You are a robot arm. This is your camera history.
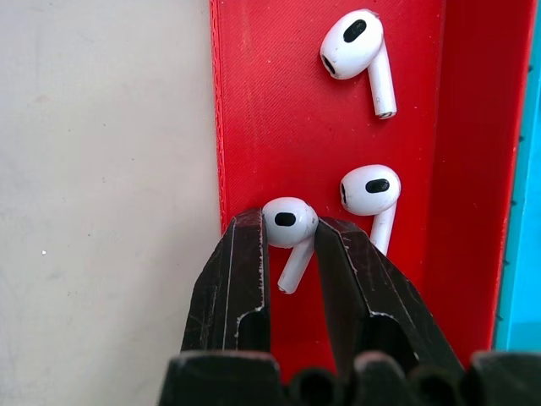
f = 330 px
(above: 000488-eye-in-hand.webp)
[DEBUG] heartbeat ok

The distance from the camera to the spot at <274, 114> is 109 mm.
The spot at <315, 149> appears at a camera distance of 112 mm.
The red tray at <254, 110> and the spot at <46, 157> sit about 70 mm from each other.
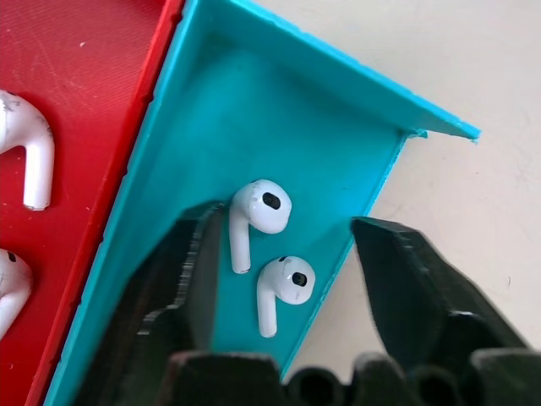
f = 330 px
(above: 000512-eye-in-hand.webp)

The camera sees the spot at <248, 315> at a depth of 119 mm.
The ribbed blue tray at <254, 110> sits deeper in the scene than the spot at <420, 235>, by 22 mm.
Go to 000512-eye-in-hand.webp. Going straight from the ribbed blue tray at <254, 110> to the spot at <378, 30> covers 45 mm.
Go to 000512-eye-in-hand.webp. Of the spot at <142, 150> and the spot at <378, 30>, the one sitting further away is the spot at <378, 30>.
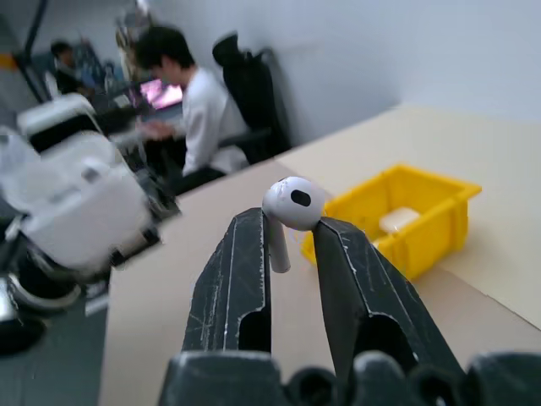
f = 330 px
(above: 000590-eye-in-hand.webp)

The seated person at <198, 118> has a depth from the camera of 1295 mm.
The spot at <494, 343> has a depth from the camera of 277 mm.
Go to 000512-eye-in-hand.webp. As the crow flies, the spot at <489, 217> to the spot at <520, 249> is 22 mm.
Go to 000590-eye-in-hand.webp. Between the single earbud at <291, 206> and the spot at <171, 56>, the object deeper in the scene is the spot at <171, 56>.
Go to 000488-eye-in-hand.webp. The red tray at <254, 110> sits 109 mm from the camera.
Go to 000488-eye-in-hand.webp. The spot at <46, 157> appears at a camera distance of 111 mm.
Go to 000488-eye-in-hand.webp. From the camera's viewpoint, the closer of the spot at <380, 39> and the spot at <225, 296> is the spot at <225, 296>.
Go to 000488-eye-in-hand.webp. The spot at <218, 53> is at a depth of 103 mm.
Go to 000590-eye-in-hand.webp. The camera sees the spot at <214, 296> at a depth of 61 mm.
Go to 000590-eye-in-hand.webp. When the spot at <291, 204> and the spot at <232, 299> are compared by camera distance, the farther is the spot at <291, 204>.
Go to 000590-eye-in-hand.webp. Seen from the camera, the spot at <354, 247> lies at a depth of 73 mm.
